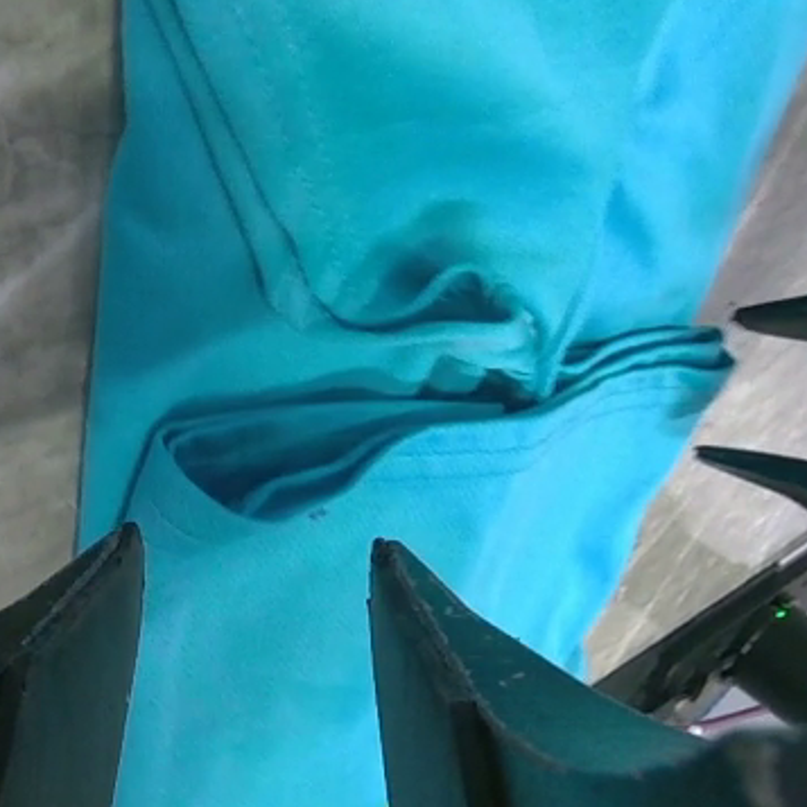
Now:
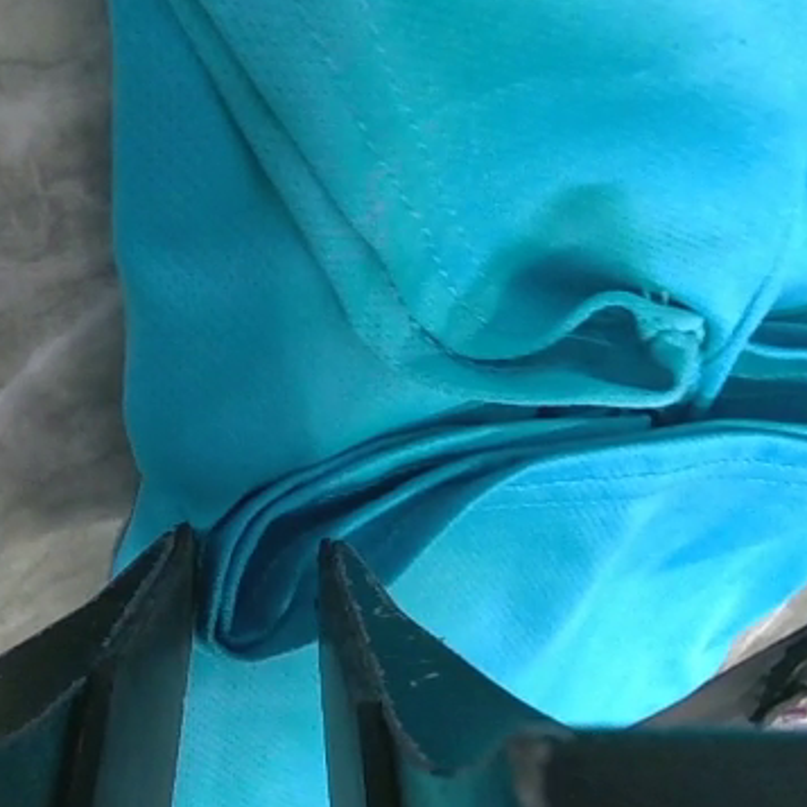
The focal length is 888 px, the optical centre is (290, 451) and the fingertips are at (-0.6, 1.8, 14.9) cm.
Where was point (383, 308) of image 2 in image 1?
[292, 285]
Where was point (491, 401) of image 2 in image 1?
[375, 368]
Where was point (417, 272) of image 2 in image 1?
[318, 258]
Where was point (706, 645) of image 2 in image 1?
[561, 637]
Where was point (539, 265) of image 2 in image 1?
[408, 261]
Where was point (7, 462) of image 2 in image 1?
out of view
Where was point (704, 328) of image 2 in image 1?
[535, 326]
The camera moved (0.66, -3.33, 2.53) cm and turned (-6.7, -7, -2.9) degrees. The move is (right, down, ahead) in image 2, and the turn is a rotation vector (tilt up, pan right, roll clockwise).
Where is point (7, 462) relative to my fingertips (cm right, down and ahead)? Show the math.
In image 1: out of view, so can't triangulate
Depth by eye ~ 13.6 cm
Right of the camera = (x - centre x) * depth / focal length = (7 - 290) * 13.6 / 888 = -4.3 cm
Down from the camera = (y - centre y) * depth / focal length = (462 - 451) * 13.6 / 888 = 0.2 cm
From the fingertips = (right, down, depth) - fingertips = (-4.3, 0.2, 13.6) - (-0.6, 1.8, 14.9) = (-3.7, -1.6, -1.3) cm
Would closing now pinch that exact spot? no
